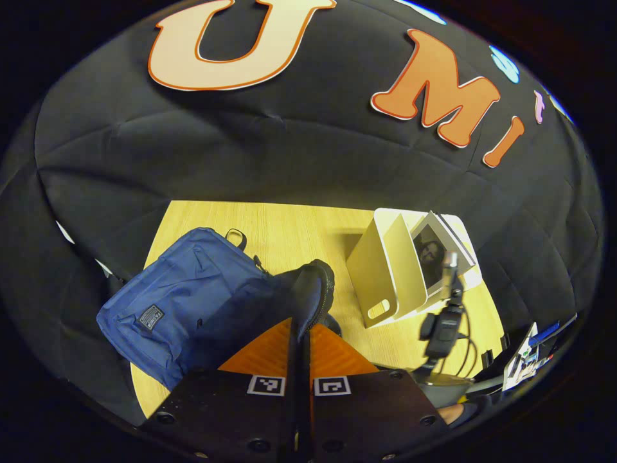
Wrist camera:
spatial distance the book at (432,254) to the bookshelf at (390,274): 13 cm
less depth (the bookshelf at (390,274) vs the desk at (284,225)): the bookshelf
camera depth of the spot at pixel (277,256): 52 cm
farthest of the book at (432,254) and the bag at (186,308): the book
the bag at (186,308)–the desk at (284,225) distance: 39 cm
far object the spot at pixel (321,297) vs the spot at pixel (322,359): the spot at pixel (321,297)
